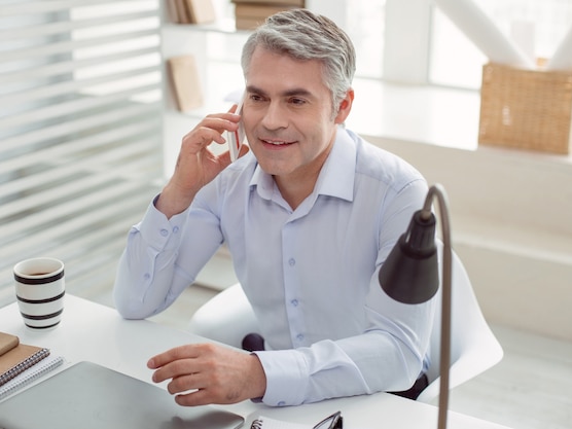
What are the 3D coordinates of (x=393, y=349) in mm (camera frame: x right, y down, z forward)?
(196, 246, 1596)

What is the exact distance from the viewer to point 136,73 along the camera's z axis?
3497 mm

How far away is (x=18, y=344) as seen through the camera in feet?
5.28

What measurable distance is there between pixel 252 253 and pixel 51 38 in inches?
91.0

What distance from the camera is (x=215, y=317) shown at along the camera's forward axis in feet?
6.46

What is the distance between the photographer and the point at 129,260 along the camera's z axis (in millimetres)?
1894

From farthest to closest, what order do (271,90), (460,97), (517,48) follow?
(460,97)
(517,48)
(271,90)

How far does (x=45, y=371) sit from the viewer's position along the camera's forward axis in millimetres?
1551

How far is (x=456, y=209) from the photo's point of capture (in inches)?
132

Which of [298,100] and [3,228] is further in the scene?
[3,228]

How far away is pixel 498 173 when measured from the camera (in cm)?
321

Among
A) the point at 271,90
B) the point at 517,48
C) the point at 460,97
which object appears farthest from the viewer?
the point at 460,97

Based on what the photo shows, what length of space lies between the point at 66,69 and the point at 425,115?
1404mm

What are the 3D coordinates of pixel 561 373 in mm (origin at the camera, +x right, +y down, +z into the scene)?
(917, 531, 2916)

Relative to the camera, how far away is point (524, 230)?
3.24m

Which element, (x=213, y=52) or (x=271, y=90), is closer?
(x=271, y=90)

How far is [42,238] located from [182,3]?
41.9 inches

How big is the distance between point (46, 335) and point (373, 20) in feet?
8.31

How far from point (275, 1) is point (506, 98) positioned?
2.98ft

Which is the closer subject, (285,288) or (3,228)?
(285,288)

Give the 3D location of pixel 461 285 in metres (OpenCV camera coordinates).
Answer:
(0.38, 0.16, 1.91)

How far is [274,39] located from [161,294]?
59 centimetres

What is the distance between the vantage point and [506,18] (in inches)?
142
